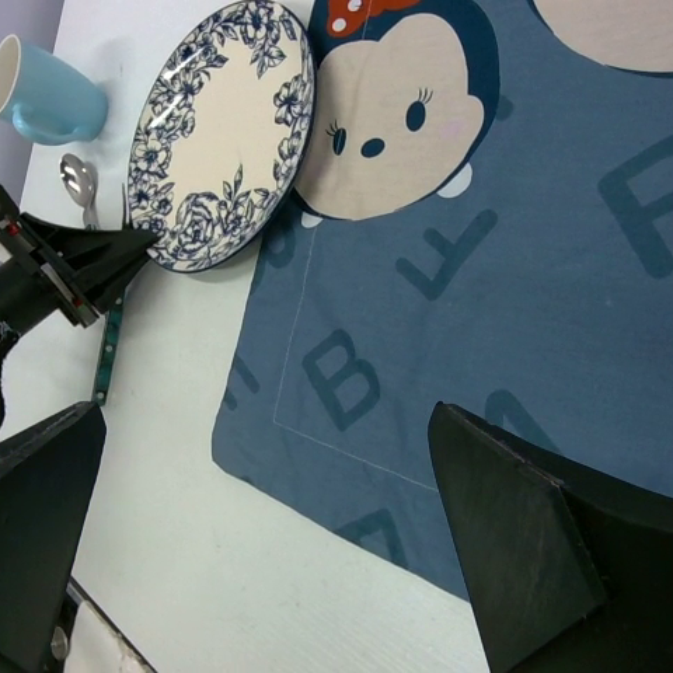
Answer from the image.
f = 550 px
Prompt: After a left-right mirror of this image, would the part of the plate near [226, 133] sit in the right or left half?
Response: Right

Prompt: To protect a centred gripper from the placemat near [520, 281], on which side should a bumper pad go, right or left?
Response: Right

